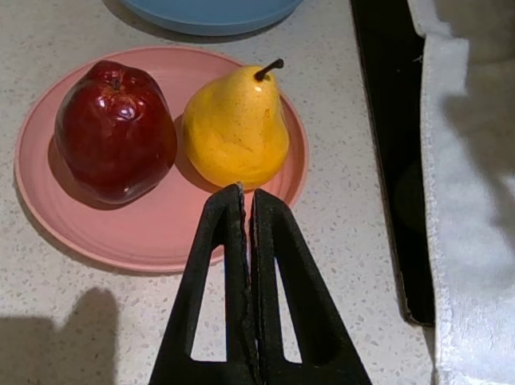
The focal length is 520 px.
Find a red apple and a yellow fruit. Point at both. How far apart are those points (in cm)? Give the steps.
Red apple: pixel (115, 139), depth: about 29.2 cm
Yellow fruit: pixel (232, 119), depth: about 30.9 cm
Offset in the image plane: about 6.9 cm
Depth offset = 30.9 - 29.2 = 1.7 cm
Total distance = sqrt(offset in the image plane^2 + depth offset^2) = sqrt(6.9^2 + 1.7^2) = 7.1 cm
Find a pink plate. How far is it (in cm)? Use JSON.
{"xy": [136, 237], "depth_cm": 33.8}
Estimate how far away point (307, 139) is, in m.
0.370
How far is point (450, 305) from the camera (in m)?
0.315
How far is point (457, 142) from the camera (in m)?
0.392
